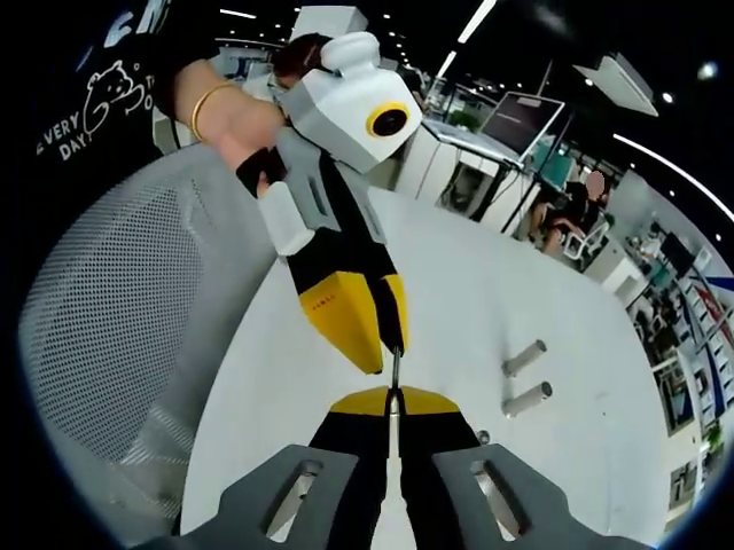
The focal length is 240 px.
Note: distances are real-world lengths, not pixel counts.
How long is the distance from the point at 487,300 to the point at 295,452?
36.4 centimetres

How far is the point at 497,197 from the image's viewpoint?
6.054ft

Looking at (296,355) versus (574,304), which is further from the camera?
(574,304)

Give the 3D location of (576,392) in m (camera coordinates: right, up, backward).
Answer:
(0.320, -0.186, -0.272)

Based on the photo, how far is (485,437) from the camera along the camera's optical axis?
0.145 meters

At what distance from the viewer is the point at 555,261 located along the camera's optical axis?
0.595m

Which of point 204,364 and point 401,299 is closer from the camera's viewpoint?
point 401,299

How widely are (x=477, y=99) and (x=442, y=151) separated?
3231 mm

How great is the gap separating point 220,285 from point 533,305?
504 millimetres

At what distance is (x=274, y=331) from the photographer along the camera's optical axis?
0.226 meters

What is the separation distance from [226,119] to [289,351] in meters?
0.208

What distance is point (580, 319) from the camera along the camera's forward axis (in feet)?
1.393

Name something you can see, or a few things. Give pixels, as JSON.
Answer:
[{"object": "thin cotter pin", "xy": [396, 371]}]

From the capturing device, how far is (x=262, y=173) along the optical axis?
0.411ft

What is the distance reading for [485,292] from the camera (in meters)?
0.373

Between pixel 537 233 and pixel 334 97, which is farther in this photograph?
pixel 537 233

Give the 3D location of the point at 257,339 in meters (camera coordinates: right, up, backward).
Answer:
(-0.123, -0.059, -0.213)

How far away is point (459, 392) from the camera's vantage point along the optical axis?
236mm
